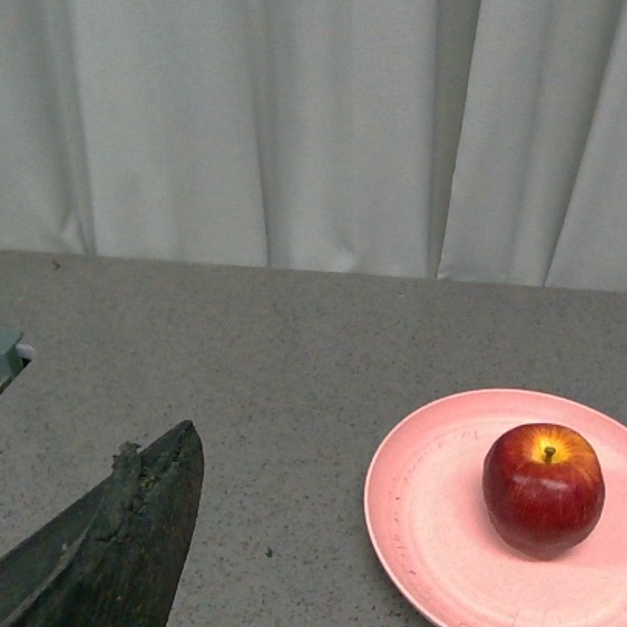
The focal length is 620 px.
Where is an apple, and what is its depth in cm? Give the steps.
Position in the image: (544, 488)
Opposite edges: (523, 424), (564, 549)
Size in the image = √((564 − 523)² + (549 − 424)²) = 132 px
Real size ≈ 8.0 cm
Depth = focal length × real size / size in the image = 620 × 8.0 / 132 = 37.6 cm
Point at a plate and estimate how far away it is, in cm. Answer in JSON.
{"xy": [430, 544], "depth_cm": 40.5}
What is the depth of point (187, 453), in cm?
9.1
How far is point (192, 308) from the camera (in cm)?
64.2
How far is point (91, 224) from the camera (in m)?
0.72
